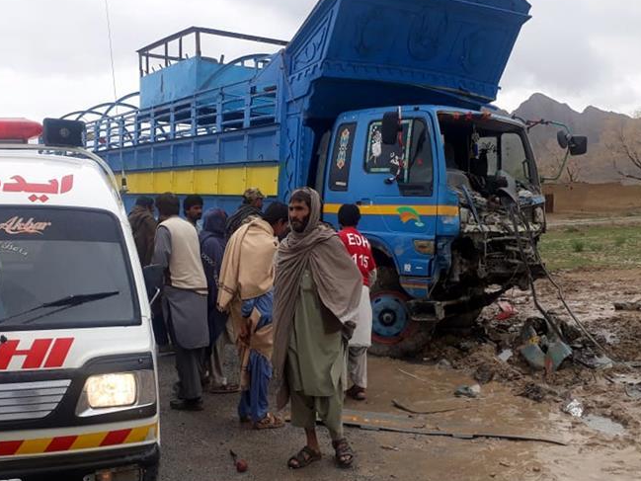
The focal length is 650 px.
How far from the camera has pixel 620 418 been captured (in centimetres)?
496

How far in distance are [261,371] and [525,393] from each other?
7.82ft

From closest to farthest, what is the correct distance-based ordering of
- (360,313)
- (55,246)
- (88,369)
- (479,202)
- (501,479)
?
(88,369) < (55,246) < (501,479) < (360,313) < (479,202)

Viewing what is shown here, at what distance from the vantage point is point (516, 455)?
436 centimetres

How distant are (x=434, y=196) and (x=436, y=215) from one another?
188 millimetres

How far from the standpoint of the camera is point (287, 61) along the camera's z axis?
7414 mm

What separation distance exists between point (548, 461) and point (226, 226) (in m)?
3.24

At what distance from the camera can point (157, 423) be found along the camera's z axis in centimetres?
296

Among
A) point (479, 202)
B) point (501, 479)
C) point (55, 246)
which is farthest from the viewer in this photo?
point (479, 202)

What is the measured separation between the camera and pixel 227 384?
19.4ft

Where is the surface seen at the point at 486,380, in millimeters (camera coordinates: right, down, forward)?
(1540, 1304, 6012)

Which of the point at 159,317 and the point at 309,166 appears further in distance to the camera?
the point at 309,166

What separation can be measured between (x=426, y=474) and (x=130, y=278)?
2.22m

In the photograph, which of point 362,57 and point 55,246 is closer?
point 55,246

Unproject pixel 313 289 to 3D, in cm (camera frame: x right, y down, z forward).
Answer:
(-4, 31, 408)

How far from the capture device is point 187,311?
16.1 ft

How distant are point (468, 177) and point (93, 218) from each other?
451 centimetres

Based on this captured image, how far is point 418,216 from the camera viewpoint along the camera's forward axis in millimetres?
6286

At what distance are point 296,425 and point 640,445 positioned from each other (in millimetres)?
2388

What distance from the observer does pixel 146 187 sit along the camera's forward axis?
10.9 meters

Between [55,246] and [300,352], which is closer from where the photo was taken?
[55,246]

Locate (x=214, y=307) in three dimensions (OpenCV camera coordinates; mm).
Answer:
(-919, 585, 5604)

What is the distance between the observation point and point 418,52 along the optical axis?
741 centimetres
